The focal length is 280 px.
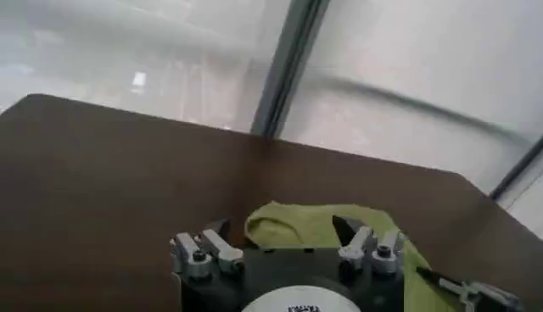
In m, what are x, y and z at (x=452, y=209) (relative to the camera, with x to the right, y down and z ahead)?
(0.433, 0.127, 0.658)

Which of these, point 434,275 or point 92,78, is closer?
point 434,275

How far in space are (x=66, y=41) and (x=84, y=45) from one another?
3.7cm

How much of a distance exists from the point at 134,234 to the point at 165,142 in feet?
0.755

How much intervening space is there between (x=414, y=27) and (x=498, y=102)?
46.9 centimetres

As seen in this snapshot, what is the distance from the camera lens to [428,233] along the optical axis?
1.786 ft

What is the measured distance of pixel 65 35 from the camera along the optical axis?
657 millimetres

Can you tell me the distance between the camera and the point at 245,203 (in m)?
0.466

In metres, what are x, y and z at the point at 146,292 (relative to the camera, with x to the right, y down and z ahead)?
(-0.133, 0.147, 0.300)

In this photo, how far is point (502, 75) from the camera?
920 millimetres

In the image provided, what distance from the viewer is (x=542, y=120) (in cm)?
105.3

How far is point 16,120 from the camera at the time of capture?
469 millimetres

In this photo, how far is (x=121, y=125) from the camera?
551 millimetres

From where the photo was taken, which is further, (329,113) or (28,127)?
(329,113)

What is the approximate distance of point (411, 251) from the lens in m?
0.455

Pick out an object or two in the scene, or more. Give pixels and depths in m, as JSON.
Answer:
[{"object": "dark post", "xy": [284, 64], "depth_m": 0.799}, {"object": "bare brown worktop", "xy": [110, 186], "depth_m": 0.409}, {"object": "green shirt", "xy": [314, 225], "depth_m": 0.431}]

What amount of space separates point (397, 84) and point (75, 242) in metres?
0.905

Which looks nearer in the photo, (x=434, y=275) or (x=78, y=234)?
(x=78, y=234)
